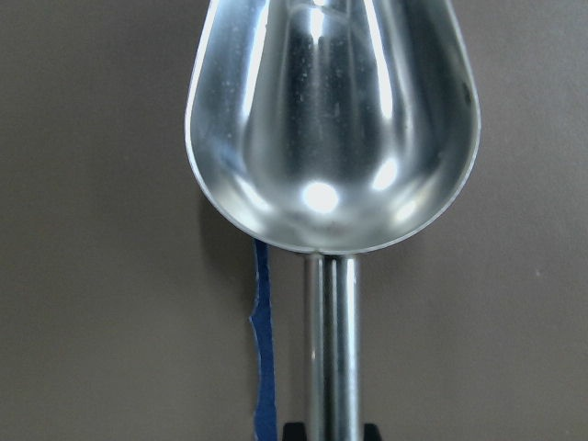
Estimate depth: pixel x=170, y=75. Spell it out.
Seven inches

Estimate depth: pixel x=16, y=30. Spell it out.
Seven inches

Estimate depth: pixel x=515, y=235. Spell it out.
Seven inches

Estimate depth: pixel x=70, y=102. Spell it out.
Seven inches

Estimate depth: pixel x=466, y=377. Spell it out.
Seven inches

